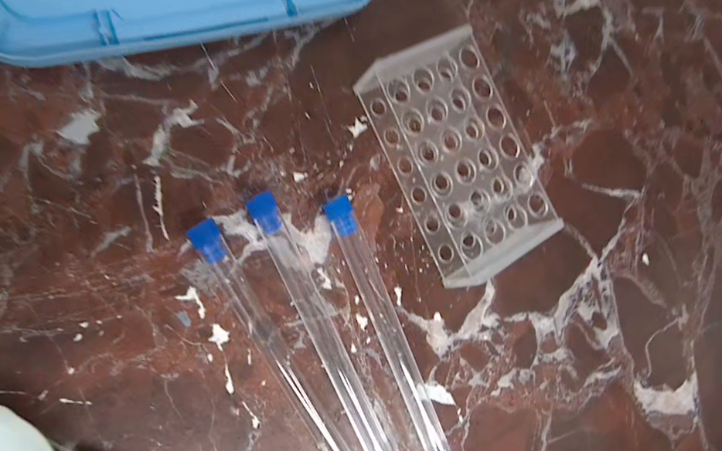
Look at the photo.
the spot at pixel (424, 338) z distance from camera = 32.2 cm
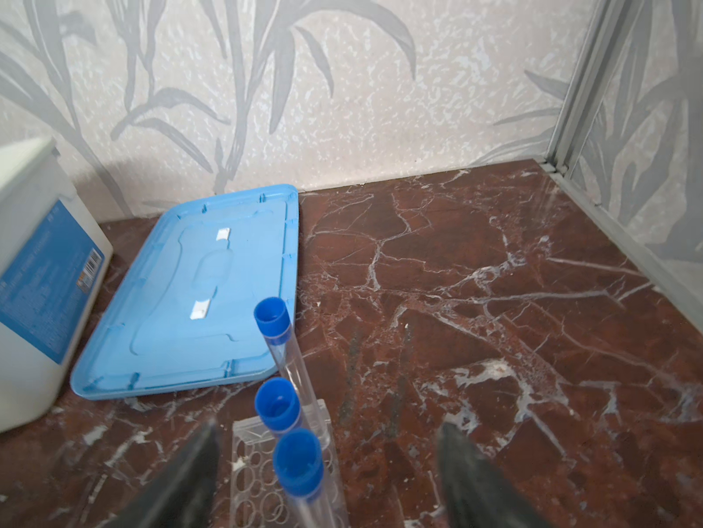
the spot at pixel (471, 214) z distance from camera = 43.1 cm
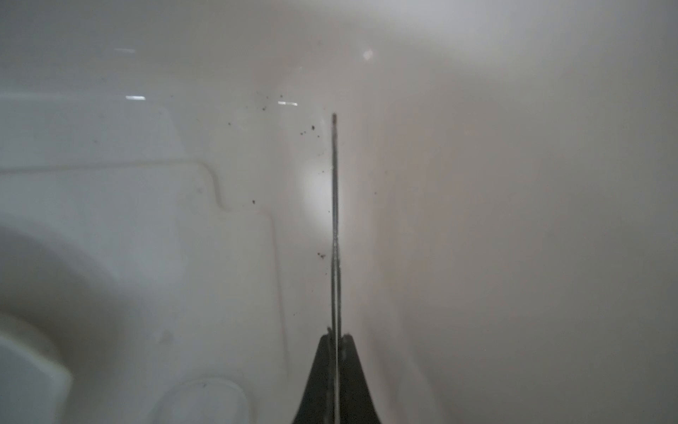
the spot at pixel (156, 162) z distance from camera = 8.4 cm
